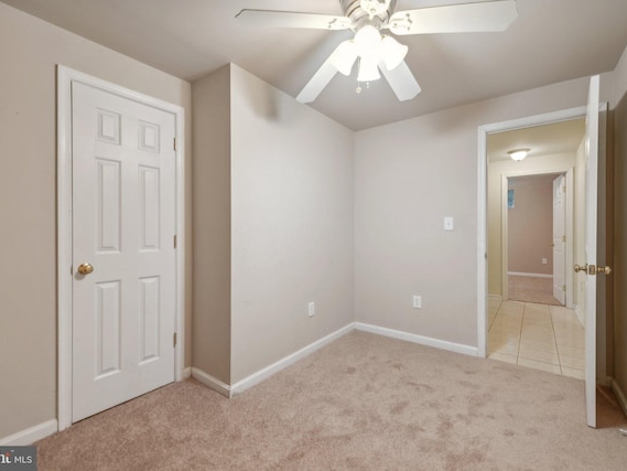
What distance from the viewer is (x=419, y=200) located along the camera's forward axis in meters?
2.95

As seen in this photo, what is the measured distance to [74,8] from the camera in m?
1.50

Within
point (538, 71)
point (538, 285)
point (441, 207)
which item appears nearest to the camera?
point (538, 71)

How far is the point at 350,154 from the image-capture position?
3.32m

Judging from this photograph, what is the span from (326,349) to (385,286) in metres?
0.91

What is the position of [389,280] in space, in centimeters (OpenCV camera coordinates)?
(81, 48, 313)

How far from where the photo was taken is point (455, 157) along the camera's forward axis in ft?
8.98

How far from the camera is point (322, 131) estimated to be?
9.38ft

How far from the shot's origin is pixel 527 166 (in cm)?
453

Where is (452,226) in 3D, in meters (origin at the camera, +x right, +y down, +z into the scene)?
(1.30, -0.08, 2.76)

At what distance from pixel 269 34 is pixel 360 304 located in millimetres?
2651

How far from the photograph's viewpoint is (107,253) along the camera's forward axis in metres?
1.85

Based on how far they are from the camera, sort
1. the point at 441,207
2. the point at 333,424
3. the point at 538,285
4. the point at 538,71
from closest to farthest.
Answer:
the point at 333,424 < the point at 538,71 < the point at 441,207 < the point at 538,285

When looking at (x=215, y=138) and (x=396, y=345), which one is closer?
(x=215, y=138)

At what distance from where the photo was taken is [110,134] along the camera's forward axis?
1.86 meters

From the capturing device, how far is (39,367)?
1.59 metres

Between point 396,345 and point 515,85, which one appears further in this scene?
point 396,345

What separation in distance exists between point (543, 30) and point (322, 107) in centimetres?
160

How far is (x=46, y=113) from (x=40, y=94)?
3.8 inches

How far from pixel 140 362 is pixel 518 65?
10.7 feet

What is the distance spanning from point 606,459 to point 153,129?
3186 millimetres

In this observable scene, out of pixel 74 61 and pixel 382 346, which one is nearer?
pixel 74 61

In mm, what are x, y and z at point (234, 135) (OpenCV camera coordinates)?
(-546, -687, 2025)
